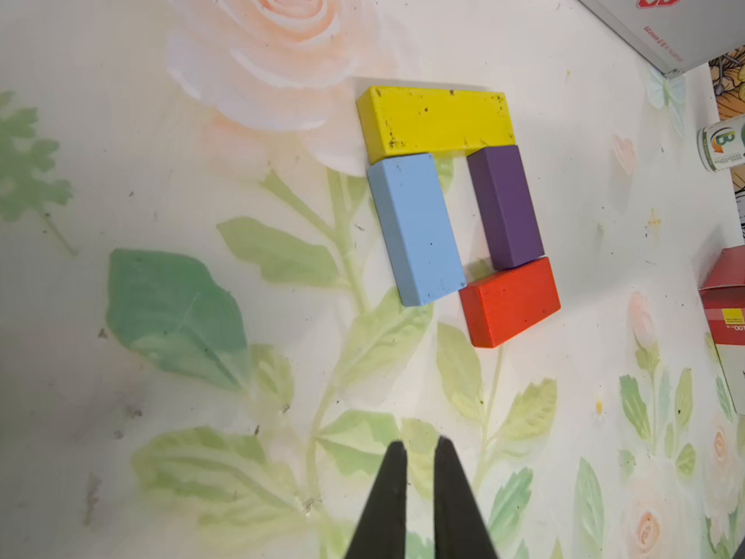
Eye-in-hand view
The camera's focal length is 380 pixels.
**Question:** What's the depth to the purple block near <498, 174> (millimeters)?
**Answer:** 204 mm

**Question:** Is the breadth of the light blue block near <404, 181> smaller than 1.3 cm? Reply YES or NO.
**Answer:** NO

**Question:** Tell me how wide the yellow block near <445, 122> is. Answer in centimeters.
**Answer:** 3.1 cm

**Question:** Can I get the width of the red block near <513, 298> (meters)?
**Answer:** 0.031 m

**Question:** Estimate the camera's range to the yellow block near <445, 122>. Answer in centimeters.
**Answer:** 18.6 cm

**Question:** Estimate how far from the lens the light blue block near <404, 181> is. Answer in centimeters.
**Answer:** 16.6 cm

